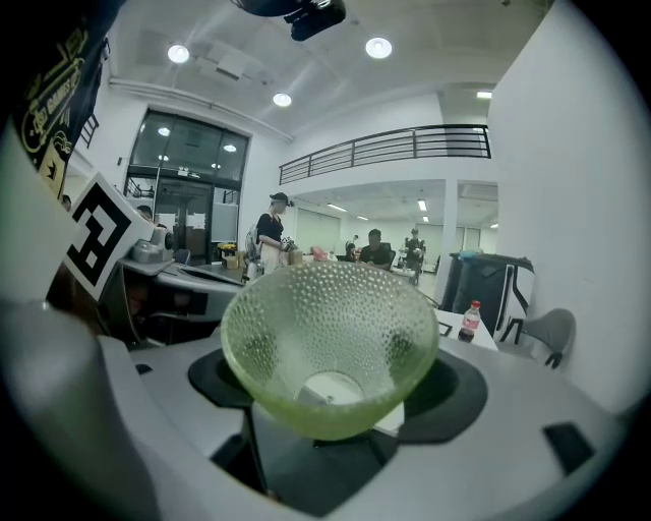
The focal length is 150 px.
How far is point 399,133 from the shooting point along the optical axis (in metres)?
2.751

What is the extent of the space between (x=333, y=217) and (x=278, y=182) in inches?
133.59

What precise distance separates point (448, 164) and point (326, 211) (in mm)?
5524

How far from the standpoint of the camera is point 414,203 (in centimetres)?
406.8

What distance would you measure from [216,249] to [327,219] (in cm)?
524.1

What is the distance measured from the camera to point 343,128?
145.00 inches

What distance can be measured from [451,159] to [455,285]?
2.269 metres

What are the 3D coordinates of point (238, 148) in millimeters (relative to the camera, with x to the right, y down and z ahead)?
(-3219, -3917, 4381)

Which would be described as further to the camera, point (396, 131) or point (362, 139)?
point (362, 139)

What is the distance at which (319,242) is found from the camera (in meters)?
7.792

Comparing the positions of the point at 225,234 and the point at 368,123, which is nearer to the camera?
the point at 368,123

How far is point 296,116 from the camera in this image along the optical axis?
4084 mm

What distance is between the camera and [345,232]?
8054mm

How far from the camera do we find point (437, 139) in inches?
89.51

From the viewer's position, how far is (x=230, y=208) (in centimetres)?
470.3

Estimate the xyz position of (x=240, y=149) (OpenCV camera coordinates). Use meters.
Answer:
(-3.166, -3.905, 4.444)

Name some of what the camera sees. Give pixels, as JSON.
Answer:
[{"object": "cup", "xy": [331, 346]}]

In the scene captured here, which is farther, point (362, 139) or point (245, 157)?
point (245, 157)
